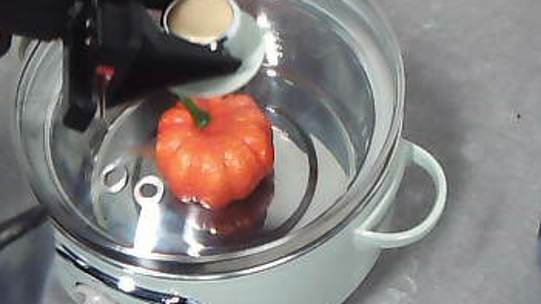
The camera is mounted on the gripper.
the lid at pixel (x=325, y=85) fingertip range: 0.385 m
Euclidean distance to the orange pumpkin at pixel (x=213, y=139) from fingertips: 0.322 m
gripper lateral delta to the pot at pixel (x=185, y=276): 0.059 m left
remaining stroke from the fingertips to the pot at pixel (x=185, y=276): 0.189 m
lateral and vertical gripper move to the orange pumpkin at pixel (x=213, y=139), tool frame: 0.055 m left and 0.121 m down
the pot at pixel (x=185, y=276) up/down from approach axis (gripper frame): 0.150 m down
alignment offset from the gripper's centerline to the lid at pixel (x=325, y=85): 0.021 m right and 0.111 m down
